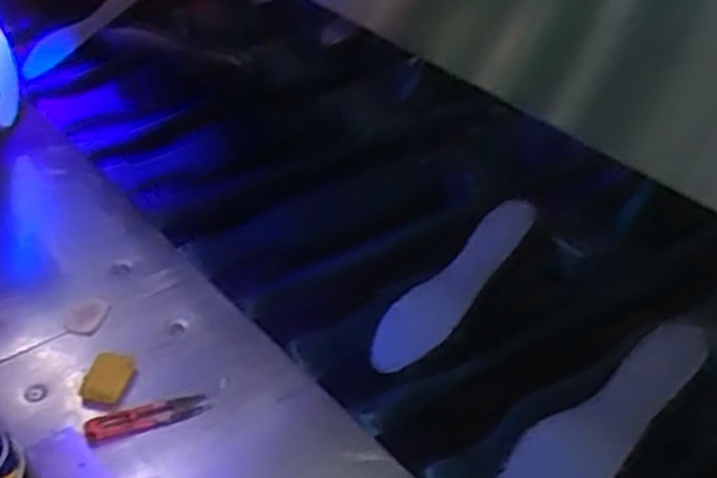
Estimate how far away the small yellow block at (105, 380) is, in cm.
73.3
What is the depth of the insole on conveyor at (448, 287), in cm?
84.5
